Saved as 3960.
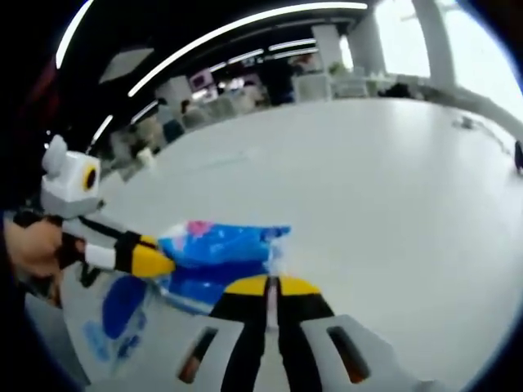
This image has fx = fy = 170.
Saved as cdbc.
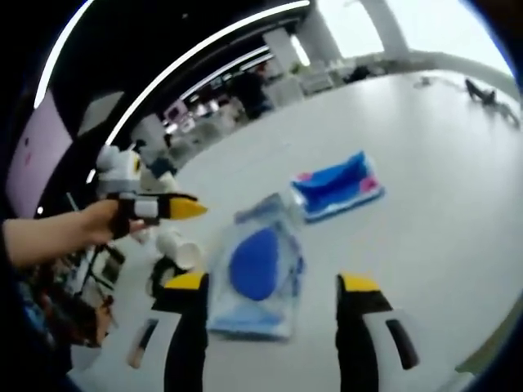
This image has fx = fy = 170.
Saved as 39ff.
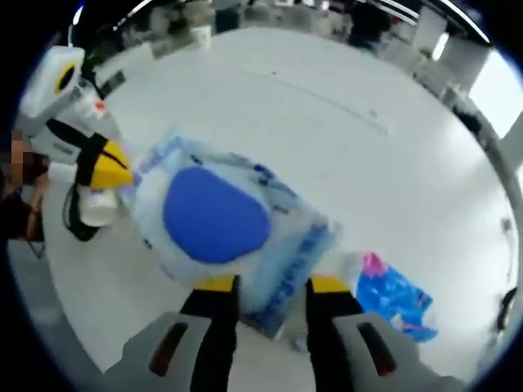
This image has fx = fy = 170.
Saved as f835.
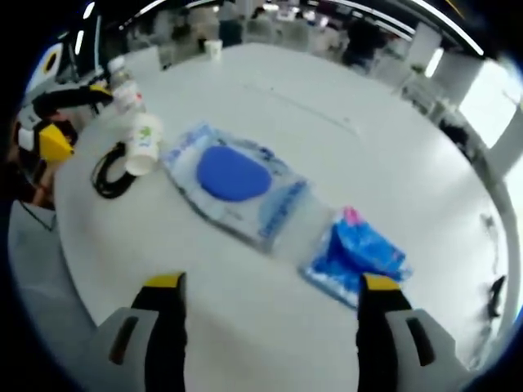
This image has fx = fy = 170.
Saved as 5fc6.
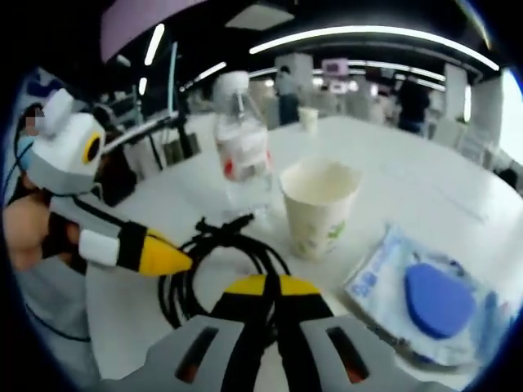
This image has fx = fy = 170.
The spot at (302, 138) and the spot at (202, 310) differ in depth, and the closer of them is the spot at (202, 310).
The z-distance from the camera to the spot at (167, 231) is 22.3 centimeters.
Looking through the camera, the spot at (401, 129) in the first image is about 32.9 centimeters away.
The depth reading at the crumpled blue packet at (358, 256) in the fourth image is 16.8 centimeters.
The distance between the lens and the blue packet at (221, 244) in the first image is 16.5 centimeters.
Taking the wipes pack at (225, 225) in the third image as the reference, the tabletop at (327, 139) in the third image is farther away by 6.2 centimeters.
